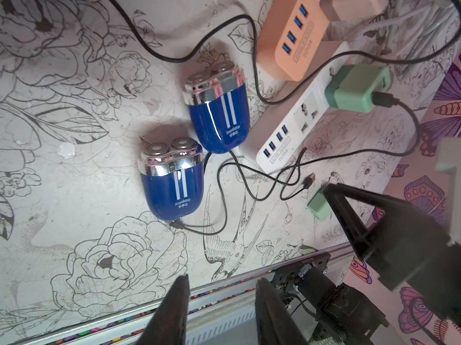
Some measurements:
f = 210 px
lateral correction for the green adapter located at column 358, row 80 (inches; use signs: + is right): 5.5
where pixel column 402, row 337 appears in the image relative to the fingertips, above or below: below
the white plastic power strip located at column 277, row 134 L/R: right
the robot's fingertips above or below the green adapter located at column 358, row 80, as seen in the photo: below
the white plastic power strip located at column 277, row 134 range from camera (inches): 9.2
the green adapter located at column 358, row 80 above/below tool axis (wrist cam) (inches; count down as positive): -2.7
